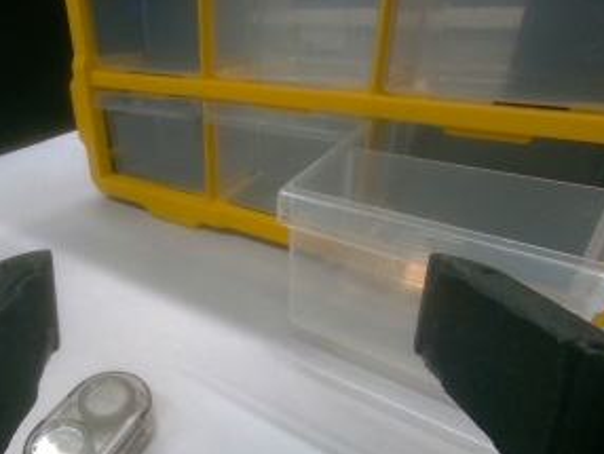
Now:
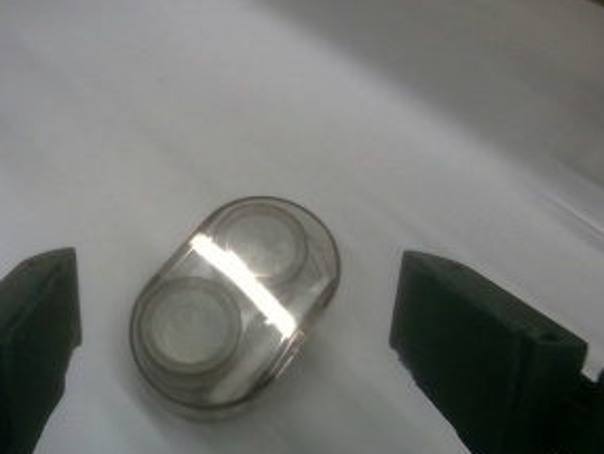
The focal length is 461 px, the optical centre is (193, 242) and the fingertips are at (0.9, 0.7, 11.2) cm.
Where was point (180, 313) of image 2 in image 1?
[55, 440]
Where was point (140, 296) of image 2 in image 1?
[31, 434]
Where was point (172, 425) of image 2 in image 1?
out of view
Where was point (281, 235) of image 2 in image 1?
[119, 391]
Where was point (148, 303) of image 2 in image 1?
[36, 437]
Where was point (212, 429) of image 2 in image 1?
out of view
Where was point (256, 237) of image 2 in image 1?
[104, 395]
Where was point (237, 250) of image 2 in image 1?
[92, 403]
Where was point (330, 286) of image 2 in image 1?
[146, 413]
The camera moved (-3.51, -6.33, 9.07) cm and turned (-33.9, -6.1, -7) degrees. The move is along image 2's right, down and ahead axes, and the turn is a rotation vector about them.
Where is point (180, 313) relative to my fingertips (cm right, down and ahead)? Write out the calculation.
Match in image 1: (55, 440)
Lens distortion: small
With the camera's turn undone = (55, 440) rotated by (33.9, 6.1, 7) degrees = (109, 141)
Parallax in y = 141 - 313 = -172 px
Pixels from centre = 141 - 242 = -101 px
Depth = (focal length * move down - pixels from centre * move ahead) / parallax = (461 * (-6.33) - (-101) * 9.07) / (-172) = (-2918.13 - (-916.07)) / (-172) = -2002.06 / (-172) = 11.6 cm
Right of the camera = (x - centre x) * depth / focal length = (180 - 193) * 11.6 / 461 = -0.3 cm
Down from the camera = (y - centre y) * depth / focal length = (313 - 242) * 11.6 / 461 = 1.8 cm
Offset = (right, down, depth) - fingertips = (-0.3, 1.8, 11.6) - (0.9, 0.7, 11.2) = (-1.2, 1.1, 0.4) cm
Between the fingers? maybe
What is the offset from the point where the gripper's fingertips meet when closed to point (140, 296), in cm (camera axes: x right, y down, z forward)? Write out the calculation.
Match in image 1: (31, 434)
Lens distortion: small
With the camera's turn undone = (31, 434) rotated by (33.9, 6.1, 7) degrees = (88, 132)
Parallax in y = 132 - 296 = -164 px
Pixels from centre = 132 - 242 = -110 px
Depth = (focal length * move down - pixels from centre * move ahead) / parallax = (461 * (-6.33) - (-110) * 9.07) / (-164) = (-2918.13 - (-997.7)) / (-164) = -1920.43 / (-164) = 11.7 cm
Right of the camera = (x - centre x) * depth / focal length = (140 - 193) * 11.7 / 461 = -1.3 cm
Down from the camera = (y - centre y) * depth / focal length = (296 - 242) * 11.7 / 461 = 1.4 cm
Offset = (right, down, depth) - fingertips = (-1.3, 1.4, 11.7) - (0.9, 0.7, 11.2) = (-2.2, 0.7, 0.5) cm
Between the fingers? maybe
